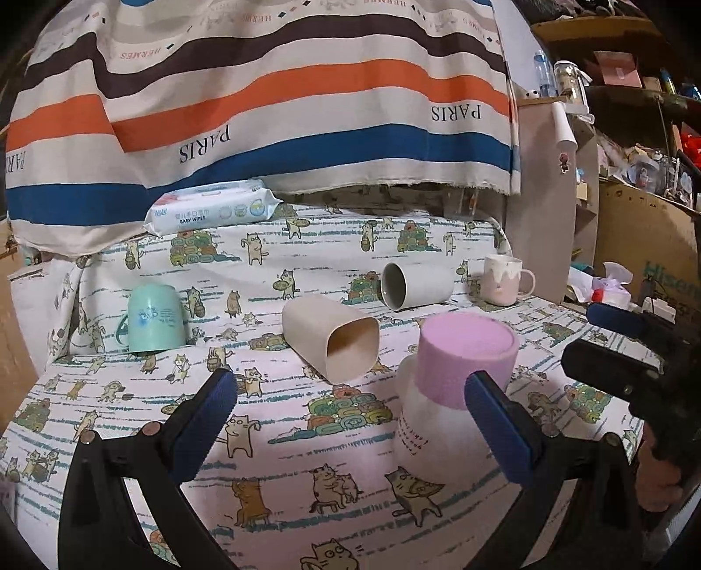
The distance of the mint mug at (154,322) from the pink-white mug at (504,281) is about 58 centimetres.
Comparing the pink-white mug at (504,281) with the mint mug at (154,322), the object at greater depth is the pink-white mug.
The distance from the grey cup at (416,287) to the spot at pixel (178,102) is 51 centimetres.
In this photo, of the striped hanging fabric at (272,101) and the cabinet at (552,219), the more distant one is the cabinet.
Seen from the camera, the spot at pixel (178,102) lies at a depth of 29 centimetres.
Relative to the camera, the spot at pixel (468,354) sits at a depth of 13 centimetres.
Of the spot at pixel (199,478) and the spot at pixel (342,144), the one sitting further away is the spot at pixel (342,144).
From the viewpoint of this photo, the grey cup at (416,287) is 42 centimetres away.
